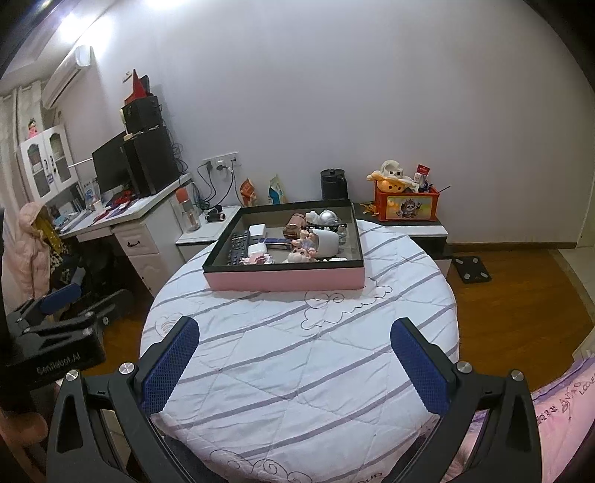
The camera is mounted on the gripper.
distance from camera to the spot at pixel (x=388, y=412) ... 198 mm
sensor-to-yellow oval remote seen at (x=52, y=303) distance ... no yellow oval remote in view
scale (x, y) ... (x=470, y=269)
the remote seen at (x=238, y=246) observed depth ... 473 mm
